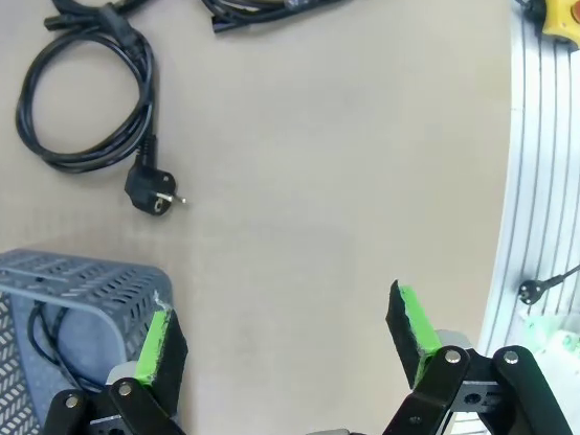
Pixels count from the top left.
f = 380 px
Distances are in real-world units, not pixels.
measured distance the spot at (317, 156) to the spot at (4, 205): 33.1 centimeters
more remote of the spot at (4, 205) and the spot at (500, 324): The spot at (500, 324)
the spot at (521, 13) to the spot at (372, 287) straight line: 44.9 centimeters
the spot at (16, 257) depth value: 29.6 centimeters
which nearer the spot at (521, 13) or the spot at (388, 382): The spot at (388, 382)
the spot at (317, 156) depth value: 31.4 centimeters
